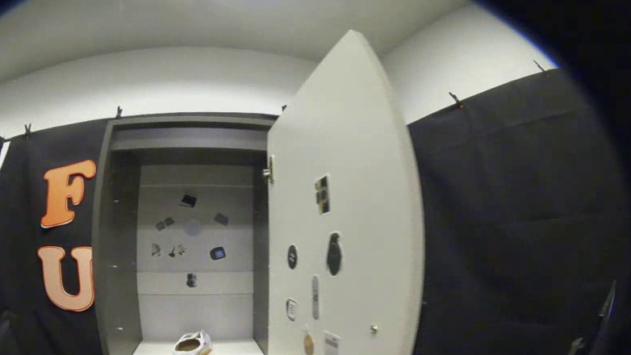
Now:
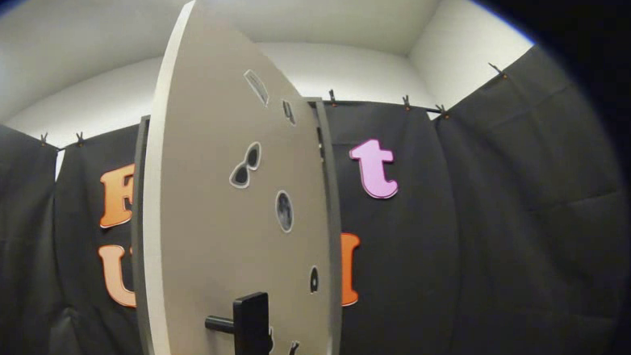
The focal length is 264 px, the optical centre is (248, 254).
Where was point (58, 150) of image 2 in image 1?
[3, 141]
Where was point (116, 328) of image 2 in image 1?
[56, 333]
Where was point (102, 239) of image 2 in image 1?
[42, 239]
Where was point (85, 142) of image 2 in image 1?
[33, 135]
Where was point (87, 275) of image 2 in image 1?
[27, 277]
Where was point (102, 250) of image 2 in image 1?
[41, 251]
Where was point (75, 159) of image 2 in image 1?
[20, 152]
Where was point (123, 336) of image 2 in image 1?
[63, 340]
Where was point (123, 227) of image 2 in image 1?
[65, 228]
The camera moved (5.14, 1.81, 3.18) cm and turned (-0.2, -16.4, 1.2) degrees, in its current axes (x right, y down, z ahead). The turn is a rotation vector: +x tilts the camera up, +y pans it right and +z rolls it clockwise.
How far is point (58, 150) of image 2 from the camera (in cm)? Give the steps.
In image 1: (3, 141)
Lens distortion: too large to triangulate
Depth ≈ 111.4 cm
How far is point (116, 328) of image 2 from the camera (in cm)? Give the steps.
In image 1: (56, 333)
Lens distortion: too large to triangulate
Depth ≈ 101.6 cm
